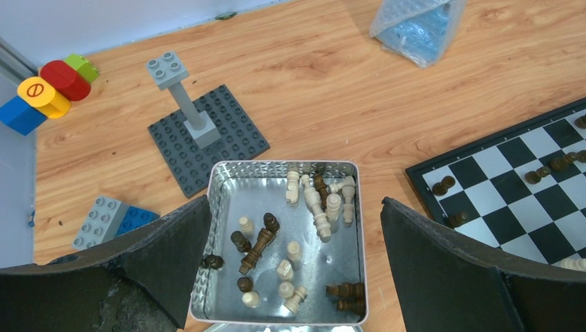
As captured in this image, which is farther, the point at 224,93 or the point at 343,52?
the point at 343,52

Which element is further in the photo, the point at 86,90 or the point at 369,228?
the point at 86,90

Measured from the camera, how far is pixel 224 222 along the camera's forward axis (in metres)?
0.370

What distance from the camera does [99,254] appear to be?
0.078 metres

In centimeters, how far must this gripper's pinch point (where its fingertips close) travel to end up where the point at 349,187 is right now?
22.1

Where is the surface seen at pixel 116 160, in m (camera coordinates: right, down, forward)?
(-0.254, -0.012, 0.415)

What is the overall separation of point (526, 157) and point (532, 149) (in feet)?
0.051

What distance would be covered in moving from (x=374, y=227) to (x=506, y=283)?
31.0 centimetres

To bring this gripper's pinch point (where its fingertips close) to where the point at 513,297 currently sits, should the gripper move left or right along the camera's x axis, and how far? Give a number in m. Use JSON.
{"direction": "right", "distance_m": 0.045}

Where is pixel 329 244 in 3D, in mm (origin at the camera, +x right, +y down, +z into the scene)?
(37, 90, 354)

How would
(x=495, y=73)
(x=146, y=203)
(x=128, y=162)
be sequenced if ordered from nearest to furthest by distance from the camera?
1. (x=146, y=203)
2. (x=128, y=162)
3. (x=495, y=73)

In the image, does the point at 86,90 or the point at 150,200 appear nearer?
the point at 150,200

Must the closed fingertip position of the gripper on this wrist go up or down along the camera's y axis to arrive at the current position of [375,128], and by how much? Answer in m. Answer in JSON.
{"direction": "up", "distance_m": 0.073}

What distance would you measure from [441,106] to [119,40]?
20.97 inches

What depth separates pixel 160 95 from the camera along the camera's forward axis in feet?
1.494

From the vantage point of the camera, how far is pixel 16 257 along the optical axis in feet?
1.257

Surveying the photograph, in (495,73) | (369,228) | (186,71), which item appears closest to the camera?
(186,71)

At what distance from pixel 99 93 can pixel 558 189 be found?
25.37 inches

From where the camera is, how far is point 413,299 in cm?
11.0

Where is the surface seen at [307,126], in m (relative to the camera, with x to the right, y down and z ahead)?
(0.013, -0.059, 0.423)

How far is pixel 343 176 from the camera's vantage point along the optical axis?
14.50 inches

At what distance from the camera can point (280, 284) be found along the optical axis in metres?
0.315

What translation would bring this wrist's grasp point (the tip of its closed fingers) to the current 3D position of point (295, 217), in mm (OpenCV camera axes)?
(-2, 43, 221)

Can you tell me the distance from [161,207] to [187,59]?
247mm

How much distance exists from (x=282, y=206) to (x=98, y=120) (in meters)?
0.310

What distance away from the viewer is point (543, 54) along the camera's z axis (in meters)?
0.456

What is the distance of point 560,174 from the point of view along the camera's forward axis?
35.8 cm
